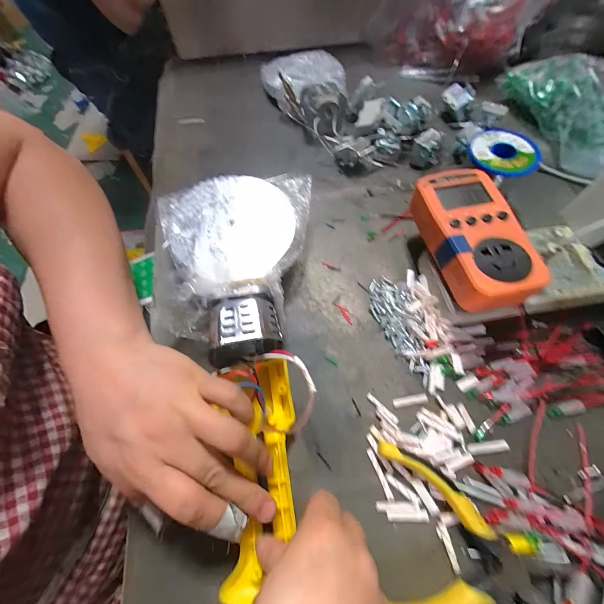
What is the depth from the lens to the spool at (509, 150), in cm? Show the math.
Opposite edges: (468, 146), (541, 161)
Real size across the line of sight ≈ 7.4 cm
Size in pixels = √((541 − 468)² + (161 − 146)²) = 75 px
Focal length ≈ 280 px
Distance = focal length × real size / size in pixels = 280 × 7.4 / 75 = 27.6 cm
